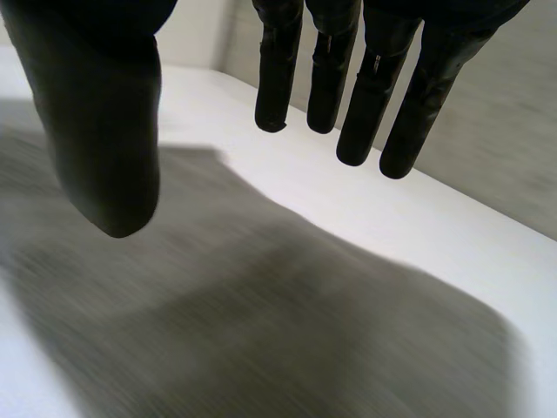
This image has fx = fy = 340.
Say how far pixel x=505, y=292 is from pixel x=452, y=226. Answer in centimetres. Just the number.
12
If you measured straight from pixel x=532, y=104 to pixel x=439, y=231 with a ruler, what would you get in centimetres? Just the number.
27
From this vantage point, how far off is pixel x=513, y=33 in centimetres? Just the number.
53
